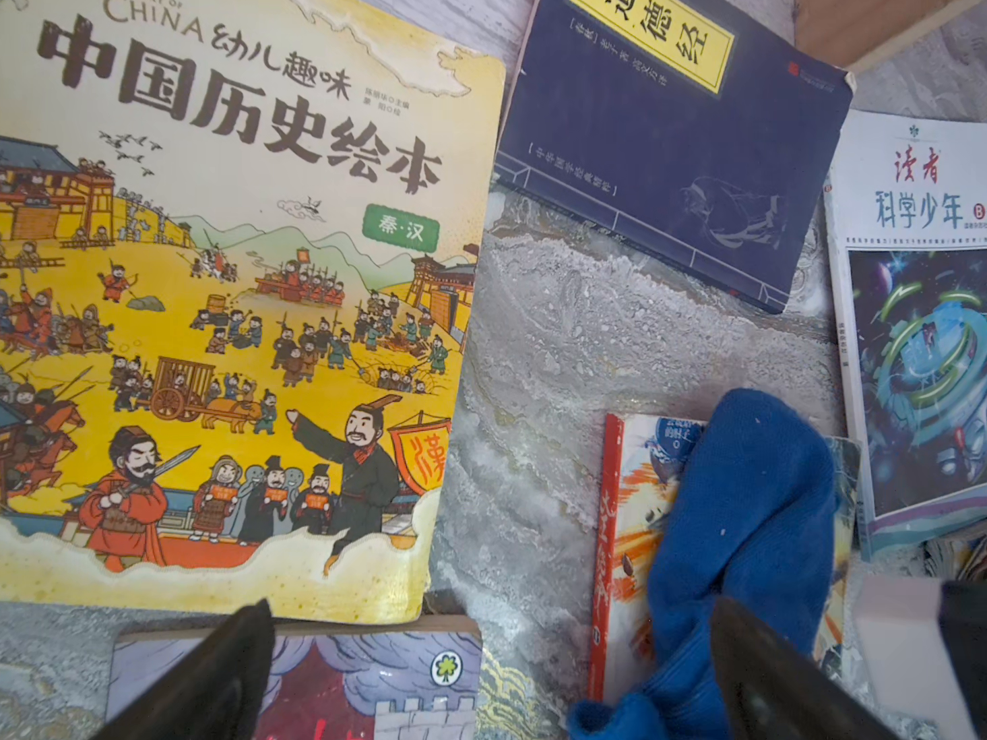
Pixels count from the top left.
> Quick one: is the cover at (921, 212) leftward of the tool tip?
no
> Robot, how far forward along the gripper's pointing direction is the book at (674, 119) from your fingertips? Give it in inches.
7.8 inches
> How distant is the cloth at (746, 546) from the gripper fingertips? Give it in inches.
6.9 inches
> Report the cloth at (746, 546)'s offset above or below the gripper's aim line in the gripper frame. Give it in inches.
down 3.2 inches
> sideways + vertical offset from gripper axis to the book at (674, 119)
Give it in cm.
right 9.3 centimeters, up 8.9 centimeters
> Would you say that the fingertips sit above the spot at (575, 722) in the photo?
yes
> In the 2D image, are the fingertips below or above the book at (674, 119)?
below
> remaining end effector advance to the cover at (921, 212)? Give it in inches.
10.1 inches
